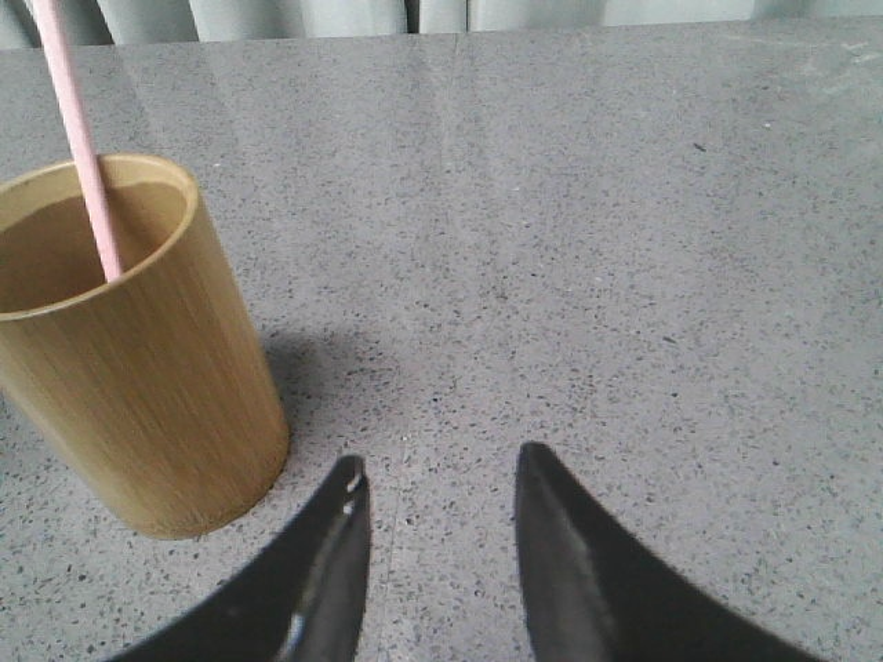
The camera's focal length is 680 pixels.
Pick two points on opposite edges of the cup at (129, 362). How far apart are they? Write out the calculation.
Real size ≈ 14.6 cm
Endpoints: (53, 166), (196, 534)
Size in pixels = √((196 − 53)² + (534 − 166)²) = 395 px
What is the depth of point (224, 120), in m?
0.508
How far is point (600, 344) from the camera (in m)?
0.329
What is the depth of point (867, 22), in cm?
54.4
